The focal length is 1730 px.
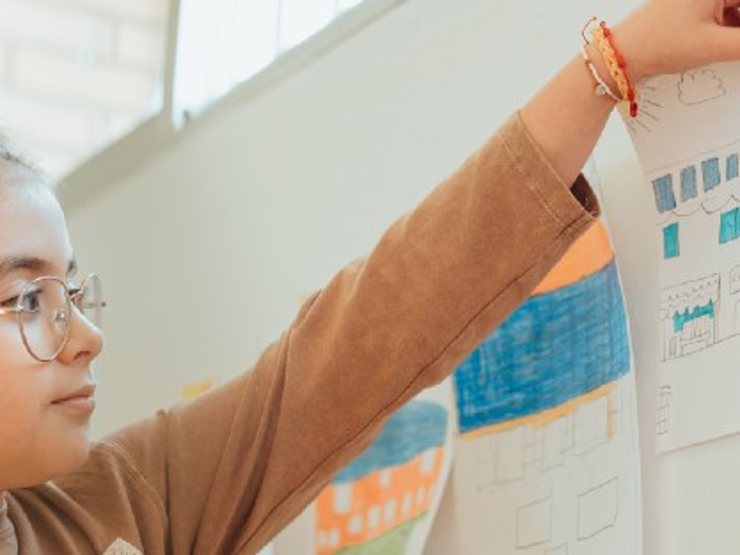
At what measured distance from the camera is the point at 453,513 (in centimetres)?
136

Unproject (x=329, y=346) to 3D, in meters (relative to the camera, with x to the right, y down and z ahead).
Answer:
(-0.03, 0.05, 1.19)

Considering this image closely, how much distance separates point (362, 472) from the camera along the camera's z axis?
4.90 feet

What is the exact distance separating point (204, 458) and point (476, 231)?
30 cm

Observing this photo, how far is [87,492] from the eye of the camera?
1.30 metres

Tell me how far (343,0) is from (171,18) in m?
0.43

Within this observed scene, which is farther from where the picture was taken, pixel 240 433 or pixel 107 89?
pixel 107 89

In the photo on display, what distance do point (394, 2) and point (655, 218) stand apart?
1.66ft

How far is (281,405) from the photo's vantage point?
1.22m

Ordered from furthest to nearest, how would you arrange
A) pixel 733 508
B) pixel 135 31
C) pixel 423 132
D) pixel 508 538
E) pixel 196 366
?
1. pixel 135 31
2. pixel 196 366
3. pixel 423 132
4. pixel 508 538
5. pixel 733 508

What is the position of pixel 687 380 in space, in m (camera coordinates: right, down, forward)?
(0.21, 0.07, 1.13)

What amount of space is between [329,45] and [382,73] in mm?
136

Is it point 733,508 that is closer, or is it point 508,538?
point 733,508

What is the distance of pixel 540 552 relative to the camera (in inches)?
48.8

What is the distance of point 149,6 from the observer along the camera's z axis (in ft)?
8.46

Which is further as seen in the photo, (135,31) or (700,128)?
(135,31)

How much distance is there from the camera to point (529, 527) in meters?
1.26

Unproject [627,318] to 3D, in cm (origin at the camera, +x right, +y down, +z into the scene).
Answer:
(18, 3, 119)

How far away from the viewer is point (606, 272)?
3.99ft

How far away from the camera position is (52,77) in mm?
2917

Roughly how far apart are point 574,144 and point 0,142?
0.47 meters

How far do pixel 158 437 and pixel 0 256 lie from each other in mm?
177

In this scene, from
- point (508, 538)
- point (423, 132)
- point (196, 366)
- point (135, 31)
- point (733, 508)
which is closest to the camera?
point (733, 508)
